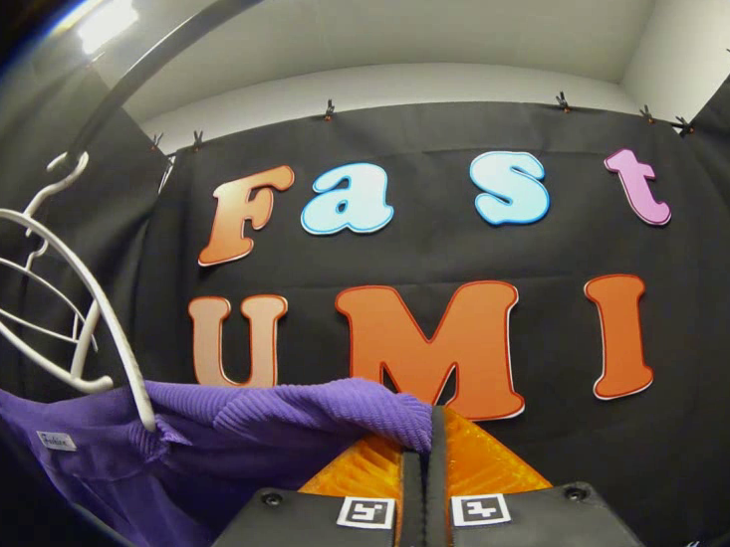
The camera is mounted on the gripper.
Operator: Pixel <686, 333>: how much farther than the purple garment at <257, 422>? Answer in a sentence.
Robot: The range offset of pixel <686, 333> beyond the purple garment at <257, 422> is 303 millimetres.
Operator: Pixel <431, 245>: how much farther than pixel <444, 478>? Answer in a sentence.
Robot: The range offset of pixel <431, 245> beyond pixel <444, 478> is 618 millimetres.
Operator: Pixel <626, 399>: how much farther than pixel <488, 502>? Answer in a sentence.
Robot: The range offset of pixel <626, 399> beyond pixel <488, 502> is 378 millimetres.
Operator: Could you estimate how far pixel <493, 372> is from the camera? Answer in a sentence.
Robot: The distance between the lens and pixel <493, 372> is 547 millimetres.
